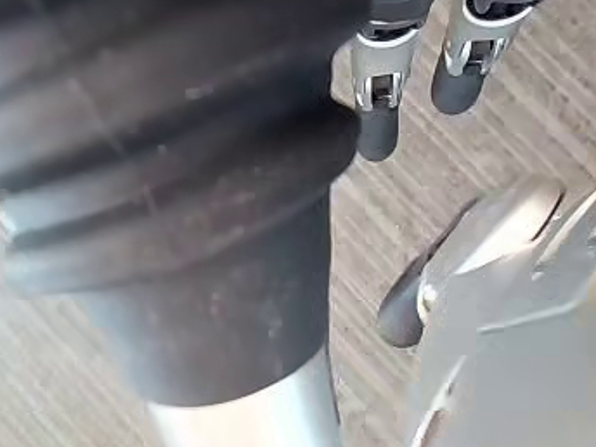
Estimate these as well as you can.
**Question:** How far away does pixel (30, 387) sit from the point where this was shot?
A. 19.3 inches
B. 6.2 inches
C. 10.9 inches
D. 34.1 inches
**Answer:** D

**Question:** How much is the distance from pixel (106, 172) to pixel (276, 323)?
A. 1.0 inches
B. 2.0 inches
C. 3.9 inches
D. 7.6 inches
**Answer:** A

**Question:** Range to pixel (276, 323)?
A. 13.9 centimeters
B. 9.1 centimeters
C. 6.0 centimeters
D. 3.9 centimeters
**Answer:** C

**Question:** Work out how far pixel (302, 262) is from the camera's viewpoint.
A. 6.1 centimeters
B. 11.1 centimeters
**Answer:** A

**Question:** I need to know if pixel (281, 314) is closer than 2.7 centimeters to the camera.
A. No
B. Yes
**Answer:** A

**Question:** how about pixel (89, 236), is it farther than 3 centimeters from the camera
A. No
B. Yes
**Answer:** B

